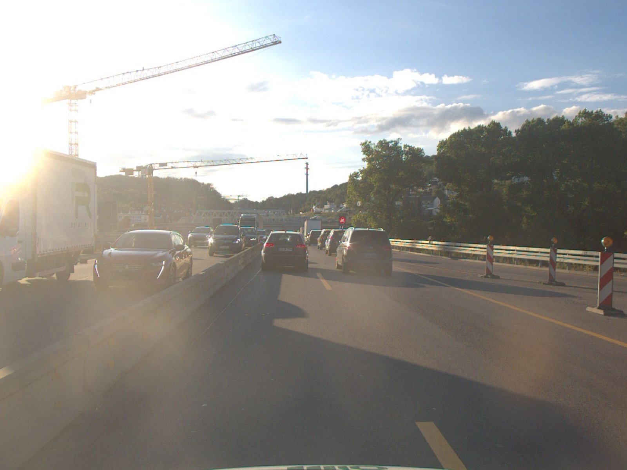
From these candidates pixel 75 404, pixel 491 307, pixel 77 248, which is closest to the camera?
pixel 75 404

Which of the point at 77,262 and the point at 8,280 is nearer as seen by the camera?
the point at 8,280

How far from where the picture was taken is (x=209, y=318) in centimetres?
1078

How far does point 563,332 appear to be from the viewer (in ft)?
32.5

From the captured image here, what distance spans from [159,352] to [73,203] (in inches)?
421

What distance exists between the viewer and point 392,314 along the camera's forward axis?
11.7 meters

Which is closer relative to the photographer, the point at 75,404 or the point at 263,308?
the point at 75,404

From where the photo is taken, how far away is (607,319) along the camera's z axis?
11.4 metres

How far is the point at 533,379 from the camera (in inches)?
262

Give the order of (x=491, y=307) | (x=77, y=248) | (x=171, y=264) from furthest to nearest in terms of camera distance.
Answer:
(x=77, y=248) → (x=171, y=264) → (x=491, y=307)

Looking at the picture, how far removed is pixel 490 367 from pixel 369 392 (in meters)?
1.78

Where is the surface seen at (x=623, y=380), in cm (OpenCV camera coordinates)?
(323, 145, 665)

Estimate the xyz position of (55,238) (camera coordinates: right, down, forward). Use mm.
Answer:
(-6506, 85, 15861)

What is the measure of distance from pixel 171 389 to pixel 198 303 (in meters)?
5.68

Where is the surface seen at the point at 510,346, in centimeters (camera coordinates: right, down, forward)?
(265, 143, 856)

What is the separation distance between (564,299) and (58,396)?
43.2ft

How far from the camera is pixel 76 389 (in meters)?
5.00

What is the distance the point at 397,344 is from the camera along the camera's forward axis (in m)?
8.51

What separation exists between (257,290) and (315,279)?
12.3 feet

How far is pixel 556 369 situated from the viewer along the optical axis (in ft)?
23.5

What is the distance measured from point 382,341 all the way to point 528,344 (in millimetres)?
2000

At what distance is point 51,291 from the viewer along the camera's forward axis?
48.0 ft

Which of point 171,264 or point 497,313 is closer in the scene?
point 497,313
